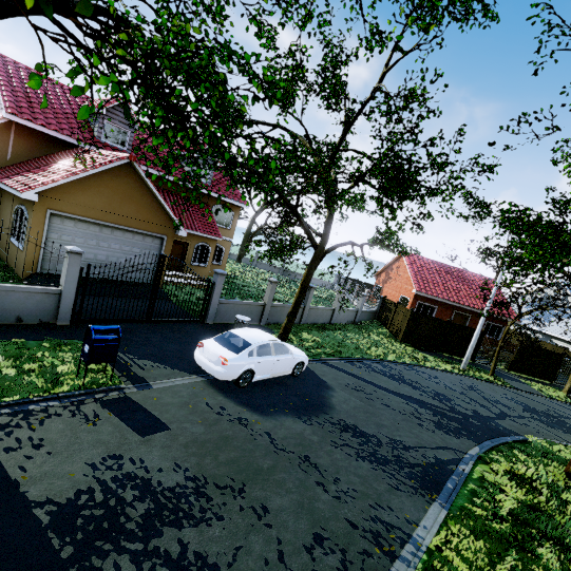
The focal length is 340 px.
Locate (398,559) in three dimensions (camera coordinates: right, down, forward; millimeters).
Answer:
(1962, 4766, 5562)

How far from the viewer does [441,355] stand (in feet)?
79.7

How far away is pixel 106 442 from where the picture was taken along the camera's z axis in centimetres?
637

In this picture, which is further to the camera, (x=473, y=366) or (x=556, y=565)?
(x=473, y=366)

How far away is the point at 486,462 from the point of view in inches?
395

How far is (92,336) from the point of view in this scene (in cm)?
777

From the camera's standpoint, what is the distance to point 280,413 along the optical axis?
30.8 feet

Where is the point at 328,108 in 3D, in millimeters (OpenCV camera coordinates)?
(1924, -7751, 15310)

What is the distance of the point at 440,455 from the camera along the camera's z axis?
9620 mm

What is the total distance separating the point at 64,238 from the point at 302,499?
45.1 feet

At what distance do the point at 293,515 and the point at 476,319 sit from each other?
30178 millimetres

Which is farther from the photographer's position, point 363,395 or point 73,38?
point 363,395

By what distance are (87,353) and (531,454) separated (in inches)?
565

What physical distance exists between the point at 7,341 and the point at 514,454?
15.7 m

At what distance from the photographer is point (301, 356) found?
40.5ft

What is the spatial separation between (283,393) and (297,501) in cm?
458

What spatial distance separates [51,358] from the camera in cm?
860

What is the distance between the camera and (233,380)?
1001 cm

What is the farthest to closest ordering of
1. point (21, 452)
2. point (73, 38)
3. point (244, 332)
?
point (244, 332), point (21, 452), point (73, 38)

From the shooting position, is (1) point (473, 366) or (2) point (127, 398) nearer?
(2) point (127, 398)

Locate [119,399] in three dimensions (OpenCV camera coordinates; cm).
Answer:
(-392, 272, 792)

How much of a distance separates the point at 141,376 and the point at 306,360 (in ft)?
19.3

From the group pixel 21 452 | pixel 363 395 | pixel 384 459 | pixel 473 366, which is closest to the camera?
pixel 21 452
